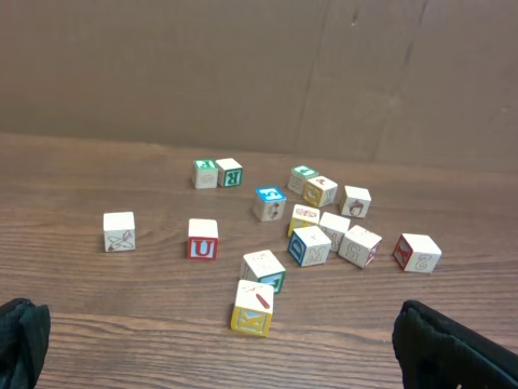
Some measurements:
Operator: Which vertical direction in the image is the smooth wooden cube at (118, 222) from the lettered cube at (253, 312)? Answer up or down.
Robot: up
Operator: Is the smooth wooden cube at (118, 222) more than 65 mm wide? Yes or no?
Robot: no
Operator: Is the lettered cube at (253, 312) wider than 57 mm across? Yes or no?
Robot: no
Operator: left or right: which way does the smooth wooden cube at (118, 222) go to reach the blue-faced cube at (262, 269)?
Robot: right
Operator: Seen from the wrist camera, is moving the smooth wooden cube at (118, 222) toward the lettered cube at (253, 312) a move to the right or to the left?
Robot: right
